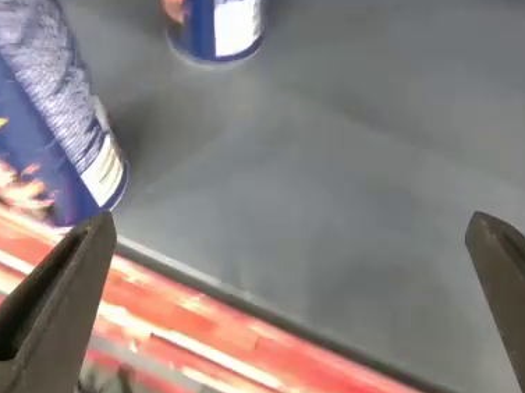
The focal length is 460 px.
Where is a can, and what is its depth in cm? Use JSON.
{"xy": [216, 27], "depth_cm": 28.4}
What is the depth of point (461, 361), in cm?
24.8
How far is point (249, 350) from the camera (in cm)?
24.9
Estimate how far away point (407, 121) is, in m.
0.312
